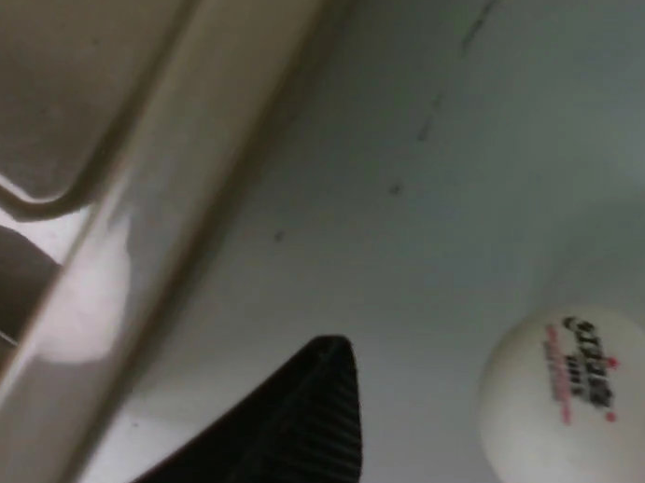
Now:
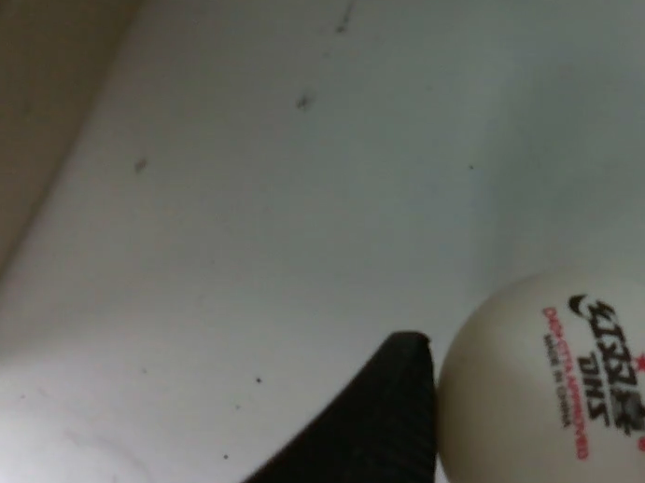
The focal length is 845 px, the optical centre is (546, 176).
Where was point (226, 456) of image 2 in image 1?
hidden
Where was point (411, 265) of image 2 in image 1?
[468, 308]
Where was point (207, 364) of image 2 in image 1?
hidden
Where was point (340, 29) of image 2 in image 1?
[420, 138]
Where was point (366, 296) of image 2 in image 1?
[435, 332]
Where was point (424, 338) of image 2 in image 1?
on the gripper
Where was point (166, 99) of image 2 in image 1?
[298, 189]
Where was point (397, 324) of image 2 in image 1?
[457, 353]
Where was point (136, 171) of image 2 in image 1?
[275, 240]
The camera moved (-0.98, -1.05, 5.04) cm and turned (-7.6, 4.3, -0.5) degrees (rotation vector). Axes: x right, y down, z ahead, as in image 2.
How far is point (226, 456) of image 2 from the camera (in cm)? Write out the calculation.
In image 1: hidden, so can't triangulate
Estimated depth ≈ 14.3 cm
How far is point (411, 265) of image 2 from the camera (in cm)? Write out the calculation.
In image 1: (468, 308)
Lens distortion: small
Without the rotation = (468, 308) rotated by (7.6, -4.3, 0.5) degrees = (404, 195)
Shift in y = 195 - 265 = -70 px
Pixels from centre = 195 - 176 = 19 px
Depth = (focal length * move down - pixels from centre * move ahead) / shift = (845 * (-1.05) - 19 * 5.04) / (-70) = (-887.25 - 95.76) / (-70) = -983.01 / (-70) = 14.0 cm
